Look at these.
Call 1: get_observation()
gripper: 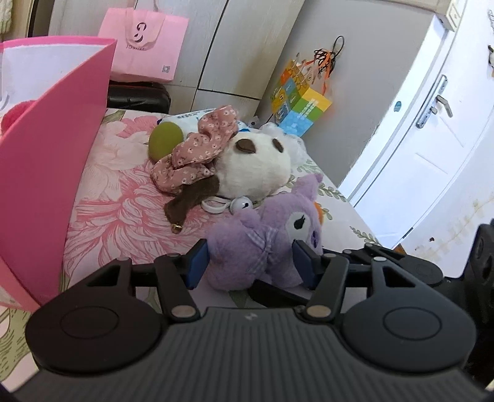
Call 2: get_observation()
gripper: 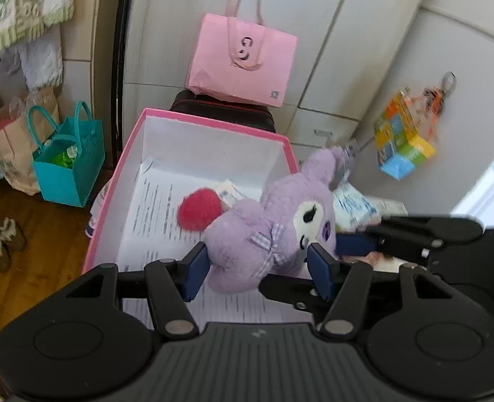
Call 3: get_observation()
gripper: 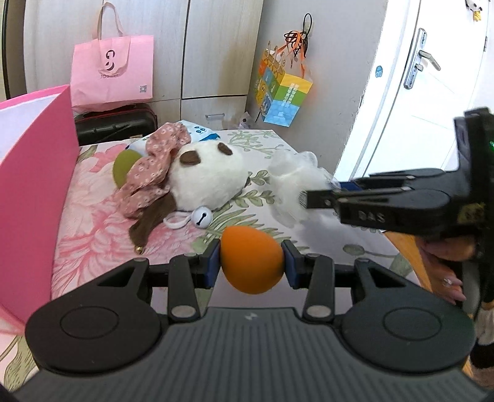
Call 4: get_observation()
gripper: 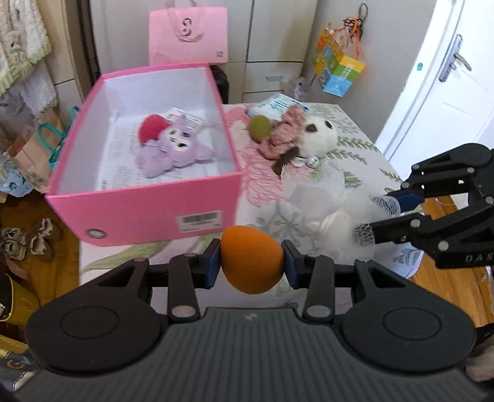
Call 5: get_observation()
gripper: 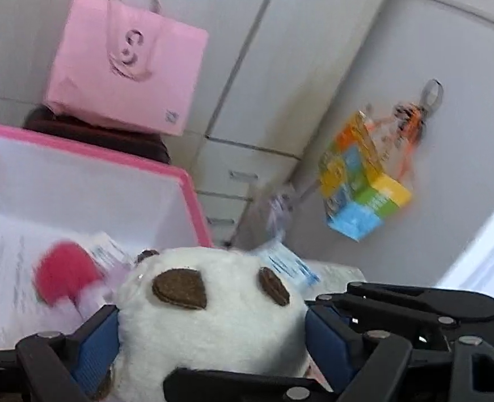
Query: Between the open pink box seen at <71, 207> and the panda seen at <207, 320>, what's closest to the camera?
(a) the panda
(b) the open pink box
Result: a
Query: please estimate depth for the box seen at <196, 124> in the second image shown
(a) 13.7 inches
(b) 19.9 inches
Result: a
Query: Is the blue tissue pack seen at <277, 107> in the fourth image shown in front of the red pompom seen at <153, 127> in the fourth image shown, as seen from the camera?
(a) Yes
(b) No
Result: b
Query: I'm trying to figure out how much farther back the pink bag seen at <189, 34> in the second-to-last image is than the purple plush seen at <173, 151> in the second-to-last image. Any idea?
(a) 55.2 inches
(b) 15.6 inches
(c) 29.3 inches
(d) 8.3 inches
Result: b
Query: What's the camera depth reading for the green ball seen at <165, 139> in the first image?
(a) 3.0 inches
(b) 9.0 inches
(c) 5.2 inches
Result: b
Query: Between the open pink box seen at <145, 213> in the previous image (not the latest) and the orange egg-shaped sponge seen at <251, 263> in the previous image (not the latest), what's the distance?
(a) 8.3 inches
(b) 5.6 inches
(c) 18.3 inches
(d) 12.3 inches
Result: b
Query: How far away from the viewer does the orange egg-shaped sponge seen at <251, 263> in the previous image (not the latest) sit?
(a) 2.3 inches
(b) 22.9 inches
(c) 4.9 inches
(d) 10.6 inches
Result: c
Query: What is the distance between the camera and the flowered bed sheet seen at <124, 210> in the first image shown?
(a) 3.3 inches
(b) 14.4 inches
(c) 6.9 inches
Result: c
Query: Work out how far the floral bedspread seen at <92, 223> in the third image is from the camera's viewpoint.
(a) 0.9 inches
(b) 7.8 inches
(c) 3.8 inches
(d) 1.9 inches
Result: b
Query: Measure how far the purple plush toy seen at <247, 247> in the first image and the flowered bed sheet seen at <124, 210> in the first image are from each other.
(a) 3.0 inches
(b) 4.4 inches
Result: b
